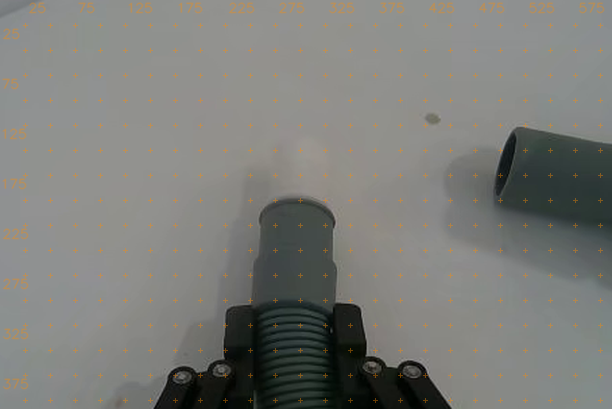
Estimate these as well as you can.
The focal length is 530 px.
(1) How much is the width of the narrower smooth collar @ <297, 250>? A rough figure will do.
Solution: 22 mm
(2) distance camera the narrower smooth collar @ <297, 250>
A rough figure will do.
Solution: 152 mm
